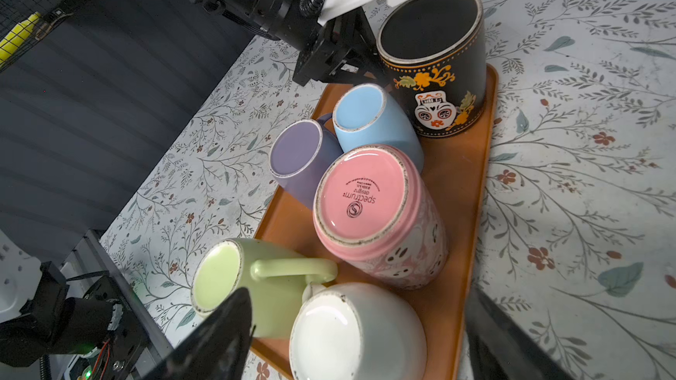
Moving straight at a fixed speed, which of the white mug at (357, 340) or the base-up blue mug at (370, 119) would take the camera fewer seconds to touch?
A: the white mug B: the base-up blue mug
Answer:
A
If the robot turns its camera a little to the right, does the orange tray at (453, 174) move toward the middle of the view?
A: no B: yes
Answer:
B
If this photo were flipped upside down, would the pink mug at (375, 214) appear above the white mug at (357, 340)?
A: yes B: no
Answer:
B
Trimming the image from the top edge downward, which of the pink mug at (375, 214) or the white mug at (357, 340) stays visible longer?
A: the pink mug B: the white mug
Answer:
B
